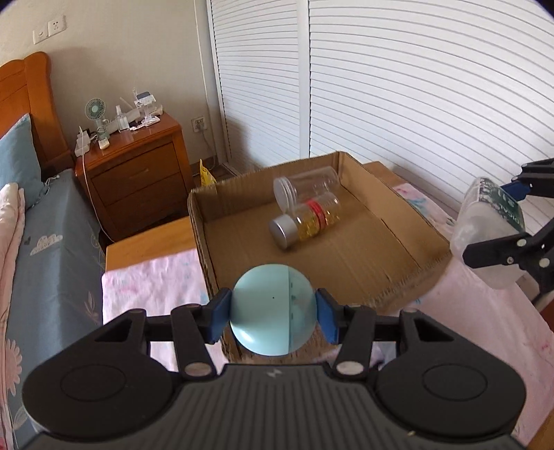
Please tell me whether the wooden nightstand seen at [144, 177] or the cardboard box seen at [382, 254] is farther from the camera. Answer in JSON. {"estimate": "wooden nightstand"}
